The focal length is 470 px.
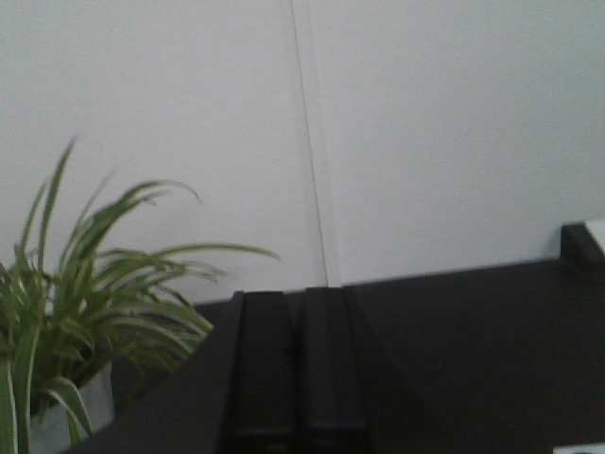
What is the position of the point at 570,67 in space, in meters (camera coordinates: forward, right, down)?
(0.794, 0.469, -0.234)

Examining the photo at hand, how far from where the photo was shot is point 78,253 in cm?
52.4

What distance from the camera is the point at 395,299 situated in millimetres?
807

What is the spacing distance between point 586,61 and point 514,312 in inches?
17.32

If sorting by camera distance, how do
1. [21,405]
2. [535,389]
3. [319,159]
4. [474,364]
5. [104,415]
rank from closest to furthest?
[21,405]
[104,415]
[535,389]
[474,364]
[319,159]

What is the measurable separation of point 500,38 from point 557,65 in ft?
0.365

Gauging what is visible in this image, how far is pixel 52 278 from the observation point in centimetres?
50.6

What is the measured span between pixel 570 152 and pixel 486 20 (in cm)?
28.1

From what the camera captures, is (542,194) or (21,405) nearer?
(21,405)

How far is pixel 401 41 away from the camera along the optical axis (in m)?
0.771

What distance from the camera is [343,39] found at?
76.7cm

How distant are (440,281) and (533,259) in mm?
193

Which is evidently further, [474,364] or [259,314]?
[474,364]

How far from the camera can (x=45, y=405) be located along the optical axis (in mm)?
431

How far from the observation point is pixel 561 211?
86.5cm

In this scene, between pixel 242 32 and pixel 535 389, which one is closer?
pixel 535 389

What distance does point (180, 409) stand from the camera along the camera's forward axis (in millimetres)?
72

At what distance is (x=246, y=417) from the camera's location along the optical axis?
0.077 meters

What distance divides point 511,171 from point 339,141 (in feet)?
1.032

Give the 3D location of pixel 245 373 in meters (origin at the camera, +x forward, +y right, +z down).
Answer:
(0.088, -0.009, 0.031)

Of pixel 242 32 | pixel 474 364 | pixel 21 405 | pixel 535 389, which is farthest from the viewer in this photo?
pixel 242 32

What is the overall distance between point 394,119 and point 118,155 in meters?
0.474

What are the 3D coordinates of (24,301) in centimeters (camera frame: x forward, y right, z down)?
(46.5, -26.5, 9.4)
